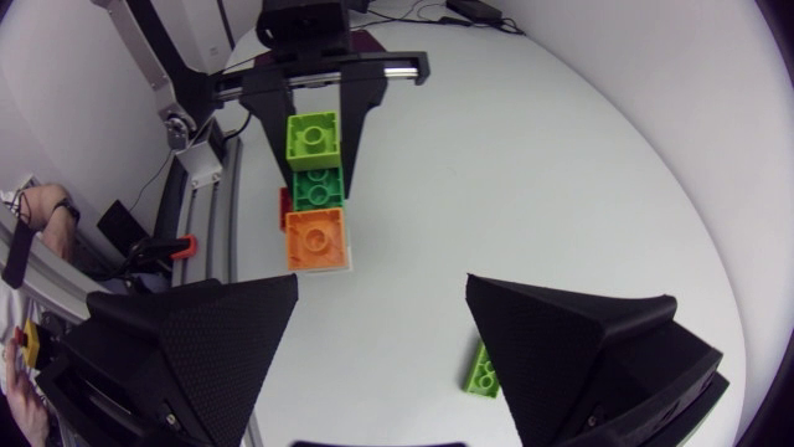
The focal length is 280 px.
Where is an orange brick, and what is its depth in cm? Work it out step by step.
Position in the image: (315, 227)
Edge pixels: (313, 211), (317, 268)
Size in the image = sqrt((317 - 313)^2 + (268 - 211)^2) = 57 px
True size ≈ 3.1 cm
Depth = focal length * true size / size in the image = 280 * 3.1 / 57 = 15.2 cm
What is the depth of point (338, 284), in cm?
30.5
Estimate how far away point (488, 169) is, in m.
0.396
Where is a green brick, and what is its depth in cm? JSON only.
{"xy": [313, 137], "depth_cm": 16.9}
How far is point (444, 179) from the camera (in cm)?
38.8
